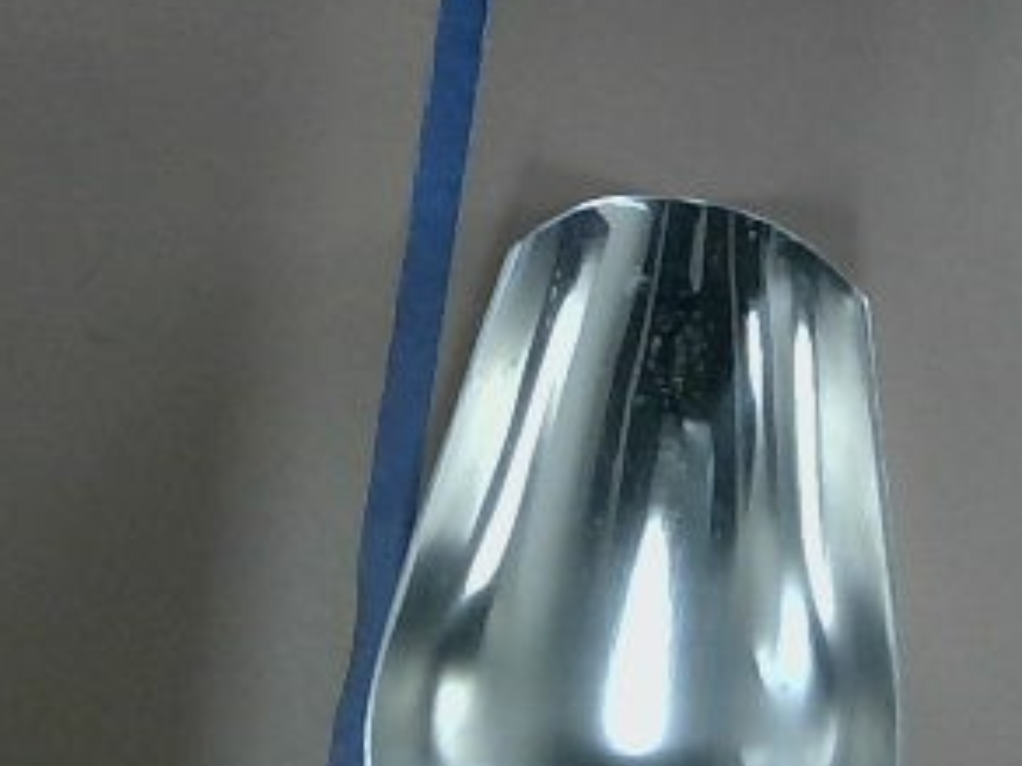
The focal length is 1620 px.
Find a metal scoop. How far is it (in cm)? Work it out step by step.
Pixel: (638, 631)
Edge pixels: (393, 605), (894, 605)
Apparent span = 894 - 393 = 501 px
Real span: about 9.8 cm
Depth = focal length * real span / apparent span = 1620 * 9.8 / 501 = 31.7 cm
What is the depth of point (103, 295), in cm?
32.4
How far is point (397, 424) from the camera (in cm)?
32.8
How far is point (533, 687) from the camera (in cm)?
30.9
